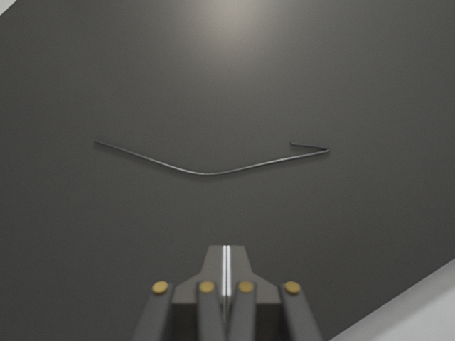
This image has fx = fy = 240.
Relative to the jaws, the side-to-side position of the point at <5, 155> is 0.337 m to the left.
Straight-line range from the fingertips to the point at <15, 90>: 0.422 m.
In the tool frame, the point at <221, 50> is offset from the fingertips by 0.008 m to the left, 0.135 m up and 0.296 m forward.
